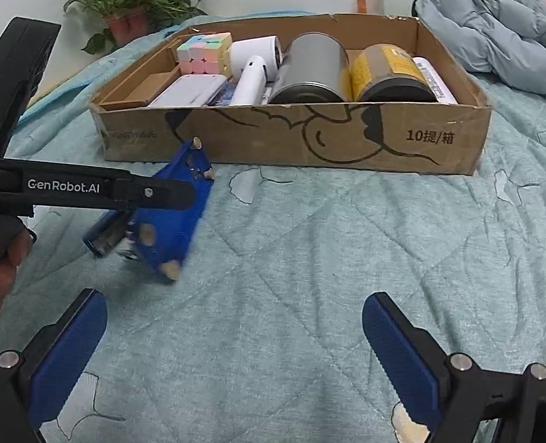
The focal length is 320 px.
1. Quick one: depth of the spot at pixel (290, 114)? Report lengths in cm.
26.5 cm
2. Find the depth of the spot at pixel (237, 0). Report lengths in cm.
86.0 cm
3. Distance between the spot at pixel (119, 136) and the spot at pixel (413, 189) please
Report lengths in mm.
310 mm
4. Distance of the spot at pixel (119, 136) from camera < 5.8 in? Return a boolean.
false
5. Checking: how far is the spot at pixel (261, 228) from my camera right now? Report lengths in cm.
25.8 cm
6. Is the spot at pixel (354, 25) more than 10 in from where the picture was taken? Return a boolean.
true
